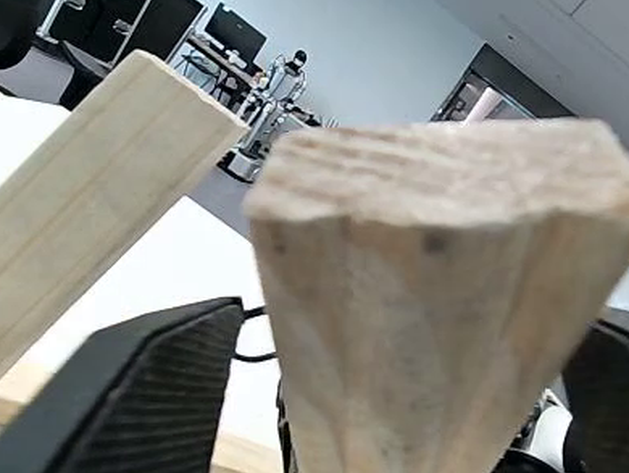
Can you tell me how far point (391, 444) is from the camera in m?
0.09

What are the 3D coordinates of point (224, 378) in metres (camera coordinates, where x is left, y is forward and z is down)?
(0.018, 0.100, 0.029)

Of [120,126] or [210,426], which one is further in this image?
[120,126]

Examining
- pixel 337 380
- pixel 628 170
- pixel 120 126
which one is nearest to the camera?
pixel 628 170

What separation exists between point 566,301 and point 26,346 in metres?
0.17

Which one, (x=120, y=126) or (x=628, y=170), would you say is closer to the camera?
(x=628, y=170)

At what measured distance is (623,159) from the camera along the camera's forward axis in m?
0.06

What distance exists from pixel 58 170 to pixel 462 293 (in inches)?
5.74

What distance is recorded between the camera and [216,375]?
96mm

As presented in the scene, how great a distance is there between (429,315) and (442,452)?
0.04 m

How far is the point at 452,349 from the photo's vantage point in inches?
2.62

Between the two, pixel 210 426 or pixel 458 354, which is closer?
pixel 458 354

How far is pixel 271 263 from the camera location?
0.217 ft

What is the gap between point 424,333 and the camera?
0.216 ft

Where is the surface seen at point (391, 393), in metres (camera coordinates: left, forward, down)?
(-0.012, 0.075, 0.025)

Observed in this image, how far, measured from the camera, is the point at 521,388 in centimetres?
7.3

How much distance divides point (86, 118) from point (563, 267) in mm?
154

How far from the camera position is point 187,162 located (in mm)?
165

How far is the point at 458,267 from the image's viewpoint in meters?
0.06

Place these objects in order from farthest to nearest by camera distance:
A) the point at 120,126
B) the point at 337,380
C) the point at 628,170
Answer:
1. the point at 120,126
2. the point at 337,380
3. the point at 628,170

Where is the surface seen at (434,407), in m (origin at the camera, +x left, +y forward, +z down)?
(-0.020, 0.077, 0.028)

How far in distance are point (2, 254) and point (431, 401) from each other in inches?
5.77

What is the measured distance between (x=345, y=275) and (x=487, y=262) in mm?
18
